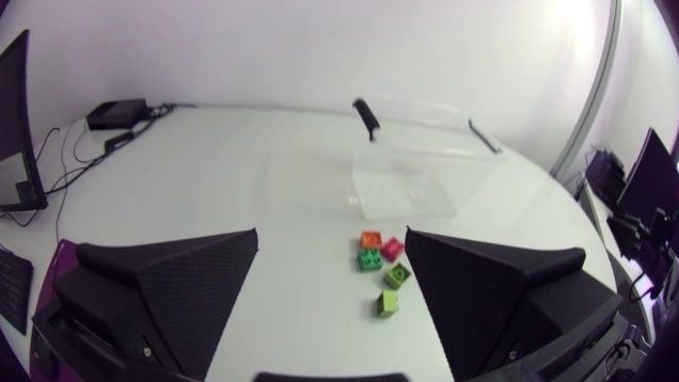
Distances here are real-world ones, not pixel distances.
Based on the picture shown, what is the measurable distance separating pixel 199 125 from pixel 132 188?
0.28 m

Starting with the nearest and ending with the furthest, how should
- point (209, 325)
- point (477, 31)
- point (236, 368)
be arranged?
point (209, 325), point (236, 368), point (477, 31)

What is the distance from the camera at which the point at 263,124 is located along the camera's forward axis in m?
0.64

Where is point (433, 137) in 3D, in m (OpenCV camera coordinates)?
(0.219, -0.121, 0.518)

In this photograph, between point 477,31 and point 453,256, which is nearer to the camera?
point 453,256

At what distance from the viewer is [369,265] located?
35.7 cm

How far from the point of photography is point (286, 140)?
1.966ft

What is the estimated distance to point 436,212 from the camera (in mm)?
477

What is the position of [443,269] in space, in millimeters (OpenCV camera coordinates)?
(35, 27, 74)

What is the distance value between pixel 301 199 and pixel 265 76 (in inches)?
16.74

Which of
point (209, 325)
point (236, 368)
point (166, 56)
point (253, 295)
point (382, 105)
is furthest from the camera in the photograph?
point (166, 56)

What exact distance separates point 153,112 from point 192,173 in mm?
386

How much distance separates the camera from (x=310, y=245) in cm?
38.7

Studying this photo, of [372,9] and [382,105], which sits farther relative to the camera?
[372,9]

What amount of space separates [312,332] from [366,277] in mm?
121

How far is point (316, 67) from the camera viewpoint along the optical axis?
64.2 centimetres

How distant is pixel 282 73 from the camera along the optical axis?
641mm

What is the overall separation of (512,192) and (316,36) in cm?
74.3

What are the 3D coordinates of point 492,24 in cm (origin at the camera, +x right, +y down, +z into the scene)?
(52.3, -54.1, 54.1)

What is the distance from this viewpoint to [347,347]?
275 mm

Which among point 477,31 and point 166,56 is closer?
point 166,56

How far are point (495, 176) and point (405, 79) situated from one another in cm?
42.5

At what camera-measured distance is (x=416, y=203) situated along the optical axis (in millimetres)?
433
